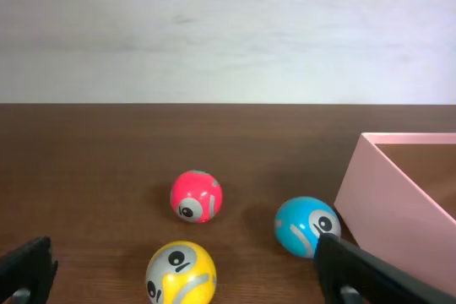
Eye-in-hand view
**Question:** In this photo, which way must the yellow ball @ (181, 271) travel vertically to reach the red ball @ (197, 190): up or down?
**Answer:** up

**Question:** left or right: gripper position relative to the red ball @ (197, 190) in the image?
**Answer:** left

